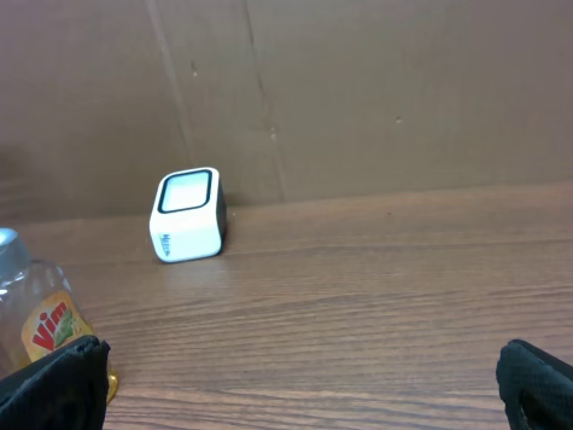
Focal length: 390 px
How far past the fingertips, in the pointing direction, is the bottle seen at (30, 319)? 14.1 centimeters
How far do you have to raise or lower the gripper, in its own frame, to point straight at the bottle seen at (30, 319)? down by 10.5 centimeters
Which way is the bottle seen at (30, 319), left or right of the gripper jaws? left
